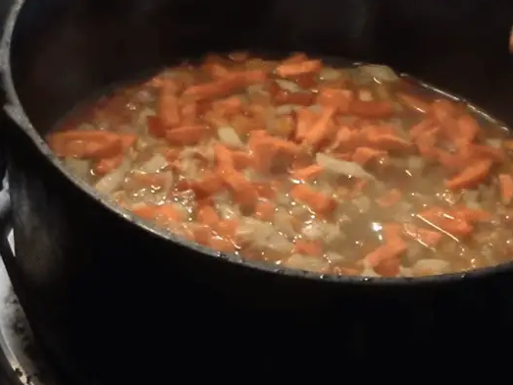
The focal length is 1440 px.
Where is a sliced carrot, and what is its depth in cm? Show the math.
Location: (85, 143)
Opposite edges: (48, 142), (122, 144)
Apparent size = sqrt((122 - 48)**2 + (144 - 142)**2) = 74 px
Real size ~ 3.3 cm
Depth = focal length * real size / apparent size = 1440 * 3.3 / 74 = 64.2 cm
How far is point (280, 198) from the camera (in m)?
0.633
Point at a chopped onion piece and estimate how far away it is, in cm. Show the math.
Location: (342, 167)
Opposite edges: (317, 157), (373, 178)
Apparent size = sqrt((373 - 317)**2 + (178 - 157)**2) = 60 px
Real size ~ 2.7 cm
Depth = focal length * real size / apparent size = 1440 * 2.7 / 60 = 64.8 cm
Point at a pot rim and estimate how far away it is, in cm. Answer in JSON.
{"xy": [307, 275], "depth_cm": 47.0}
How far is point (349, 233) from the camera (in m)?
0.623
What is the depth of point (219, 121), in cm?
67.3
